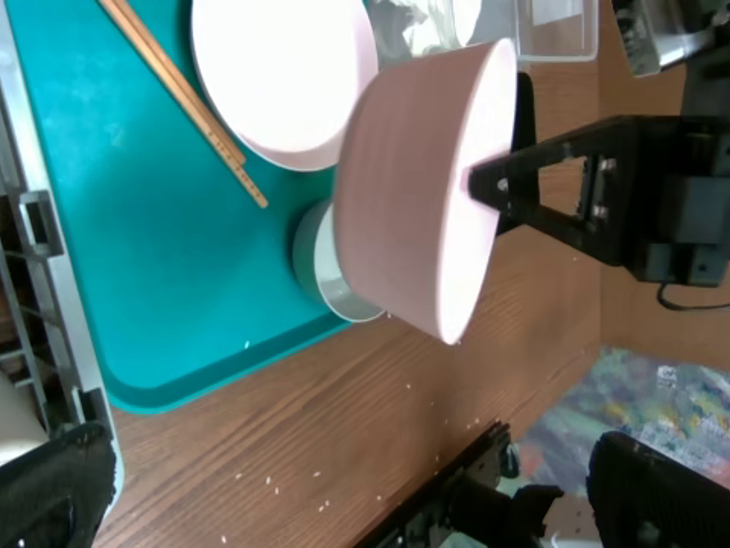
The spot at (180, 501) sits 38.2 cm from the camera.
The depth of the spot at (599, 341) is 102.1 cm.
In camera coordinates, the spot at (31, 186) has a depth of 20.8 cm.
